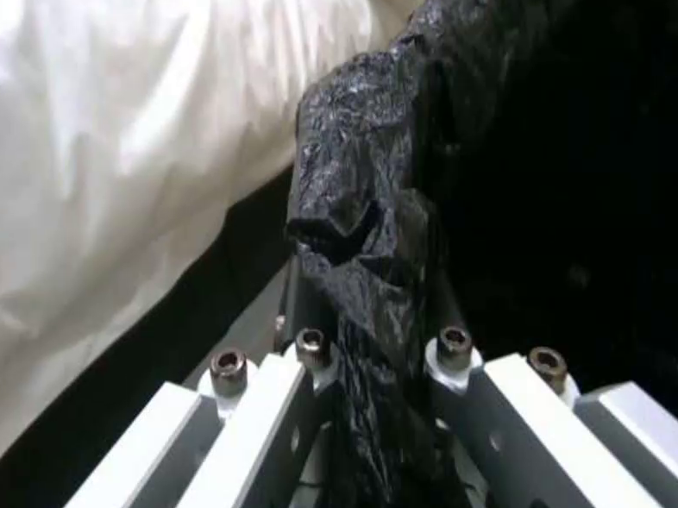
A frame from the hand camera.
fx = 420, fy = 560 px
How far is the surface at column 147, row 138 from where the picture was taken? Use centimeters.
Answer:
33.8
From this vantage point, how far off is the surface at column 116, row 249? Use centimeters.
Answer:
32.4
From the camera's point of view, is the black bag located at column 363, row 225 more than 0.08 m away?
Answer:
yes
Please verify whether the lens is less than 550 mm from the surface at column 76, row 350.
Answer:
yes
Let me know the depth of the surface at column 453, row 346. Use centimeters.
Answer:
9.4
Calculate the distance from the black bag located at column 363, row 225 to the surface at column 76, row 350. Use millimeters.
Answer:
304
